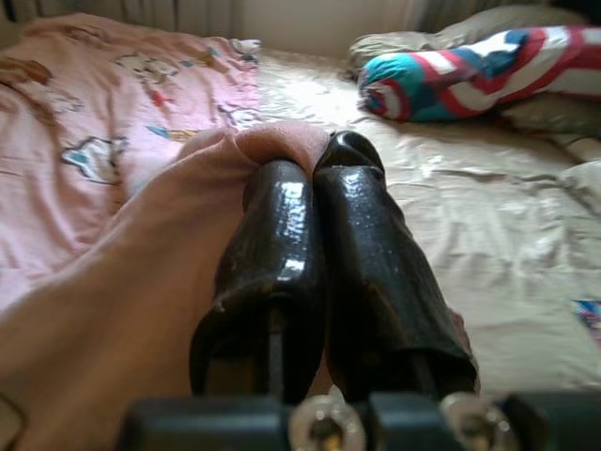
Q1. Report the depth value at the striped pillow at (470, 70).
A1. The camera is 1105 mm from the striped pillow at (470, 70).

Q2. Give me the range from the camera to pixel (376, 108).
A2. It's 1132 mm away.

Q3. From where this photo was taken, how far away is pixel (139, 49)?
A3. Roughly 1137 mm from the viewpoint.

